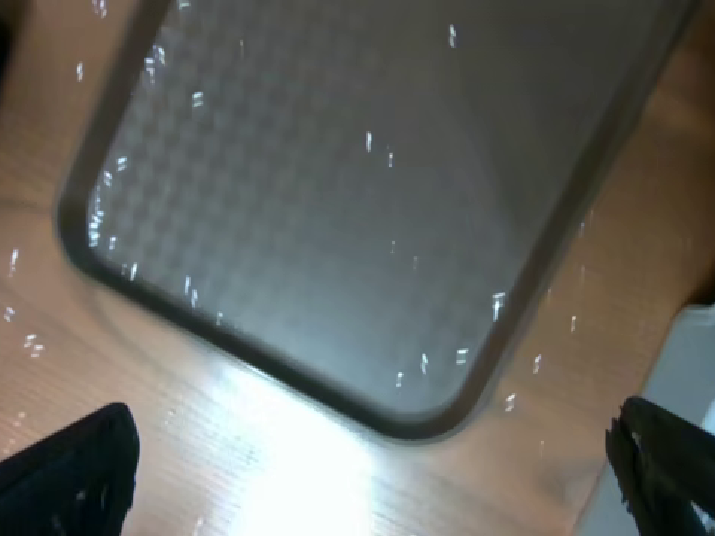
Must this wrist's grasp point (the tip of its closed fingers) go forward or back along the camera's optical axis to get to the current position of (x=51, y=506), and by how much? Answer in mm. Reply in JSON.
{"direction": "back", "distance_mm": 22}

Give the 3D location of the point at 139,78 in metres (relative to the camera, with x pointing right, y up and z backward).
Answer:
(-0.143, 0.125, -0.318)

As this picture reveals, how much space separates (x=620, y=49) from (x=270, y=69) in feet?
0.677

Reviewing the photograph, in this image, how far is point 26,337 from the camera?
13.45 inches

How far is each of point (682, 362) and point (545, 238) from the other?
0.313ft

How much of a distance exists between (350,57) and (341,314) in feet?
0.518

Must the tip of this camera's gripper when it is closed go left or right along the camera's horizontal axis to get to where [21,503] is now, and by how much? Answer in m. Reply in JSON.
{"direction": "left", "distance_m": 0.047}

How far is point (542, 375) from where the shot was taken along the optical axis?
283 millimetres

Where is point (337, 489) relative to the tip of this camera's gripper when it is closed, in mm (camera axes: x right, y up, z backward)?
(-14, -106, -212)

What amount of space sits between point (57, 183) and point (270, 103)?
0.528ft

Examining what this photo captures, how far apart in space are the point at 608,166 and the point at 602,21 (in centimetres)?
8.2

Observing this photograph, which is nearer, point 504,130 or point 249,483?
point 504,130

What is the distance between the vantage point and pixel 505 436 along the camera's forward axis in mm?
288

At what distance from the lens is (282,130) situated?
30.2 cm

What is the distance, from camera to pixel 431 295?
291 mm

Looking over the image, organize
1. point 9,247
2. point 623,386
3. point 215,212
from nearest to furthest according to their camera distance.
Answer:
point 623,386
point 215,212
point 9,247

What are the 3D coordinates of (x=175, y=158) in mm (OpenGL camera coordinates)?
(-119, 71, -316)

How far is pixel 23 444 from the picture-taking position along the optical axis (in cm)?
34.6

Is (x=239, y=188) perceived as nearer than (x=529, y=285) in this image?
No

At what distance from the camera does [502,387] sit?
28.7 cm

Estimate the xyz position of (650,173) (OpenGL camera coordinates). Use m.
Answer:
(0.167, 0.054, -0.270)

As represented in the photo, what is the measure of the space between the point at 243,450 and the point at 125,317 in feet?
0.390

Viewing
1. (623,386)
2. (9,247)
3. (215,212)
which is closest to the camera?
(623,386)

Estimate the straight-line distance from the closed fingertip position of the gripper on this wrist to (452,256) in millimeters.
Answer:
205

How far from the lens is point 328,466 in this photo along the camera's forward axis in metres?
0.307

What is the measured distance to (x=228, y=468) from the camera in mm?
319

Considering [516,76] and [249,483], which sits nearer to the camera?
[516,76]
